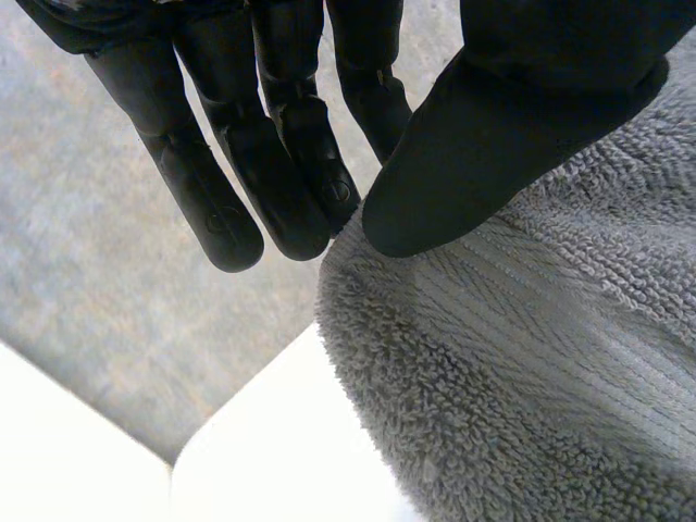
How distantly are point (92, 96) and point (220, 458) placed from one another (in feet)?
1.503

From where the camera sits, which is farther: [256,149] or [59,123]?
[59,123]

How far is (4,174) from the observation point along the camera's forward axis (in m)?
0.513

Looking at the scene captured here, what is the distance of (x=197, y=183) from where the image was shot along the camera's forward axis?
124 millimetres

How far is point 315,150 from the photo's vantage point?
0.138 m

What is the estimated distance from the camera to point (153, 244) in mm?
599

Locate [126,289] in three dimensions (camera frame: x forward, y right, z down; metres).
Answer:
(0.601, -0.315, 0.036)

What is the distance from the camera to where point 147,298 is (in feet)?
2.014

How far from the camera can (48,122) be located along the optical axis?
517mm

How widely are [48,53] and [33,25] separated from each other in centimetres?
3.1

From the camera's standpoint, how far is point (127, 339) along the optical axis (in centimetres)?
61.7

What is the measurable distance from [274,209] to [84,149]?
0.532 meters

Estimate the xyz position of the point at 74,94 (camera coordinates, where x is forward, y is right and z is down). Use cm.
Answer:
(52.0, -33.7, -21.0)

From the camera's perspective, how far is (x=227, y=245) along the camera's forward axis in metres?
0.124

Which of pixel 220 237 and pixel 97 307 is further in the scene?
pixel 97 307

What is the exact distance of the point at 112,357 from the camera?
0.615 meters

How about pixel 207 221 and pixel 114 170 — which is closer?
pixel 207 221

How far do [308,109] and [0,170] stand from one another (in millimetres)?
555

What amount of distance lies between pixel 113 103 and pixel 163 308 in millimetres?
284

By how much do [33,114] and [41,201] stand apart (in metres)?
0.105

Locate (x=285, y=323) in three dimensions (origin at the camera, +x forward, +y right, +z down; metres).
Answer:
(0.639, -0.095, 0.088)
